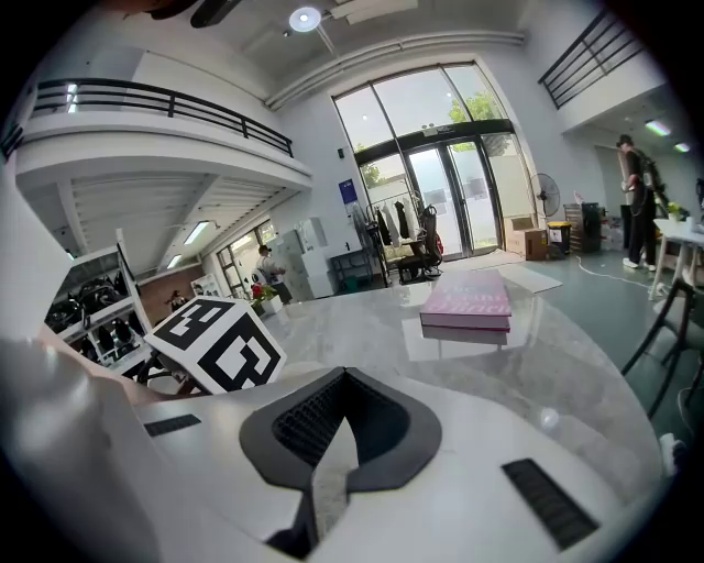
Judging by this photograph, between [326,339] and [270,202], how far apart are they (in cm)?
409.5

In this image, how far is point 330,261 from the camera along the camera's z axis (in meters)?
3.35

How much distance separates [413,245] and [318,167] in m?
2.52

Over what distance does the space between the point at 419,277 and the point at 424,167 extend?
2268 mm

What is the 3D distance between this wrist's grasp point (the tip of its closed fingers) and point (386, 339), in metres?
0.23

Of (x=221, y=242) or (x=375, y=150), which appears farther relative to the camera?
(x=221, y=242)

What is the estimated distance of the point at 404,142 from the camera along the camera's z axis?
2.61 meters

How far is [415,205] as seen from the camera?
2.79 m

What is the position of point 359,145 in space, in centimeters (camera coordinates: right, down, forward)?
(22.1, -291.1, 284.6)

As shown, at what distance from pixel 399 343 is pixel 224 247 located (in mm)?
6056

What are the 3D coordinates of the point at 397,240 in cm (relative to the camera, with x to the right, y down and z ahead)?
(88.8, -82.6, 288.3)

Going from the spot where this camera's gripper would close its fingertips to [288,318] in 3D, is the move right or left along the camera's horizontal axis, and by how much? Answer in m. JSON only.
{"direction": "left", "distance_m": 0.218}

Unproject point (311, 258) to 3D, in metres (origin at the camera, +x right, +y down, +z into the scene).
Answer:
(-0.725, -0.532, 3.220)

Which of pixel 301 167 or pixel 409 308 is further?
pixel 301 167

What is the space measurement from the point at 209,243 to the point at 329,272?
4.43 m

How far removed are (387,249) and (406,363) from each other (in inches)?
129.98

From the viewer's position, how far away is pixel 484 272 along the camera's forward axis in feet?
1.20

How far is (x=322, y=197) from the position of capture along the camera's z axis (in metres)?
3.18

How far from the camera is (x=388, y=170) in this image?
2931 millimetres

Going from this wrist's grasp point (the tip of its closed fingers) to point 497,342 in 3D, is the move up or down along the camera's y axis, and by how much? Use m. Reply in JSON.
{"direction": "down", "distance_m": 0.034}

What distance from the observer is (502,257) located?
235.6cm

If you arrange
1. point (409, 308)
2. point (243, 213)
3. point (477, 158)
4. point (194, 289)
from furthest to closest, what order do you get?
point (194, 289), point (243, 213), point (477, 158), point (409, 308)

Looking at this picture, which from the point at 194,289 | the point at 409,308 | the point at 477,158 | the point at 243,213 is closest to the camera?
the point at 409,308

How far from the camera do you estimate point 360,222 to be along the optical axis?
85.88 inches

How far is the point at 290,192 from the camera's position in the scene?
322.9cm

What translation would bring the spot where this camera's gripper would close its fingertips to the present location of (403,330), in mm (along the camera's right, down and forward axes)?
(119, 38, 218)
